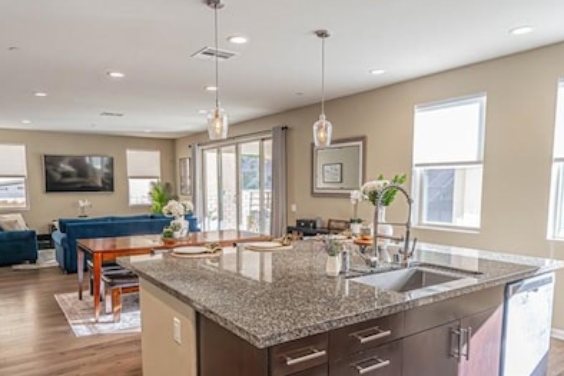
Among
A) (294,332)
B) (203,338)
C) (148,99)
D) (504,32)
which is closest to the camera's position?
(294,332)

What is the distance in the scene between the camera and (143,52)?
3960 mm

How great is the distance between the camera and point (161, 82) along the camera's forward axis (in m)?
5.08

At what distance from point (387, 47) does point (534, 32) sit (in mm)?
1142

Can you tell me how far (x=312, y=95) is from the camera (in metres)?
5.89

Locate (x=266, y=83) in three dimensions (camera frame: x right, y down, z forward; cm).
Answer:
(-19, -123, 520)

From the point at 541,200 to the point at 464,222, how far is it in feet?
2.76

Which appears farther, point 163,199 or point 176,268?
point 163,199

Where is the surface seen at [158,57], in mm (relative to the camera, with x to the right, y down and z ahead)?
(-1193, -1228, 4137)

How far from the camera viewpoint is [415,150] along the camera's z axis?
5046 mm

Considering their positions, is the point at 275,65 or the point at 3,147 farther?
the point at 3,147

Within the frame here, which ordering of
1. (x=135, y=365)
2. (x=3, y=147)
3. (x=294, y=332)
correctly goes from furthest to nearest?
(x=3, y=147)
(x=135, y=365)
(x=294, y=332)

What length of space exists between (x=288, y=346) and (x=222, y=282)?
2.06ft

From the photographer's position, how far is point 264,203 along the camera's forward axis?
7.70 metres

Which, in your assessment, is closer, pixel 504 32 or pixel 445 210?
pixel 504 32

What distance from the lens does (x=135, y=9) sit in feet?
9.94

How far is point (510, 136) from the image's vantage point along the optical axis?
4.13 metres

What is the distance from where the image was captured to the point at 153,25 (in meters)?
3.31

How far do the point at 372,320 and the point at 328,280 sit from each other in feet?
1.29

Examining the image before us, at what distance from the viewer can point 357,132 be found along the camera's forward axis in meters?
5.76

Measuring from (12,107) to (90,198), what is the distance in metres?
3.41

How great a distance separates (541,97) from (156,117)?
231 inches

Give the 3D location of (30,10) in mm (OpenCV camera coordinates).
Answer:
(-1745, -1215, 2998)
